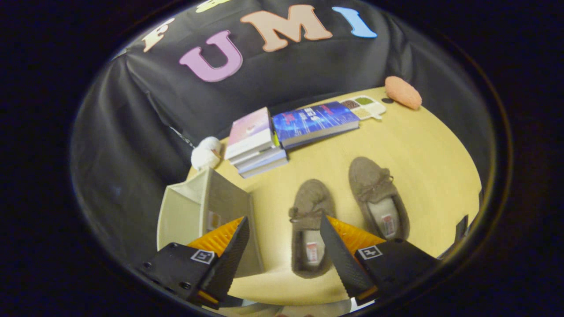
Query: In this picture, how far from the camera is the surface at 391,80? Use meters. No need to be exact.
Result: 0.36 meters.
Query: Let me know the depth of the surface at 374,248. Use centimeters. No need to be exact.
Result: The camera is 6 centimeters from the surface at 374,248.
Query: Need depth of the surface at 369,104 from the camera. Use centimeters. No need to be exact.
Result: I'd estimate 45 centimeters.
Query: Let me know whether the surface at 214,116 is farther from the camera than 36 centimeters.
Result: yes
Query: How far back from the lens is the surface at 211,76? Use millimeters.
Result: Maybe 526 millimeters.
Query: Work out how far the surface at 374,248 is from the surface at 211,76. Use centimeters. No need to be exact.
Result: Close to 85 centimeters.
